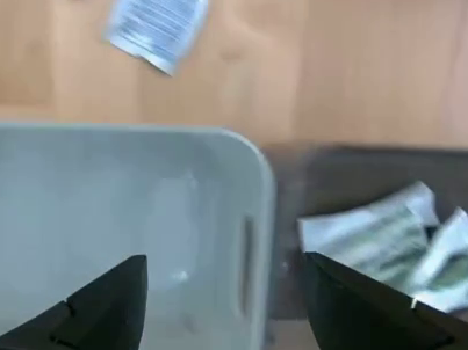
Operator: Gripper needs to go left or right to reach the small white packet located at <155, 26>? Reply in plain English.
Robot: To grasp the small white packet located at <155, 26>, the jaws have to slide left.
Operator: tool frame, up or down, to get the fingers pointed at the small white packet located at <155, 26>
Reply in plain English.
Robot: In gripper coordinates, the vertical direction toward the small white packet located at <155, 26> is up.
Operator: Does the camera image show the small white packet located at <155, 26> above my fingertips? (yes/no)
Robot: Yes.
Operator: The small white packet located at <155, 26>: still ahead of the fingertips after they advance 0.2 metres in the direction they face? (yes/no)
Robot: no
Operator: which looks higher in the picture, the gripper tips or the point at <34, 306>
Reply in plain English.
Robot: In the picture, the gripper tips appear higher than the point at <34, 306>.
